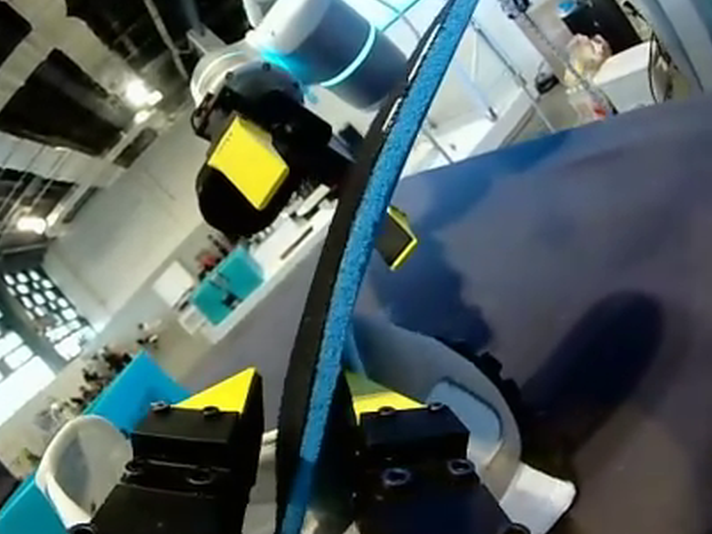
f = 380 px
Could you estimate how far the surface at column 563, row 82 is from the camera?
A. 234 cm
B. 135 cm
A

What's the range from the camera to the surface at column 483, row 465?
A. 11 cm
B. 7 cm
A

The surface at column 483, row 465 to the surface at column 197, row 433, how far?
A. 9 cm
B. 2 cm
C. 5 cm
A

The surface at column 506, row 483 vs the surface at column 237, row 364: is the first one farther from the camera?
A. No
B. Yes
A

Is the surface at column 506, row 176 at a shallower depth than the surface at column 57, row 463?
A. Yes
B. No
B

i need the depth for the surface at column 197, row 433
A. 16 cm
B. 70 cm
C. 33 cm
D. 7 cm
D

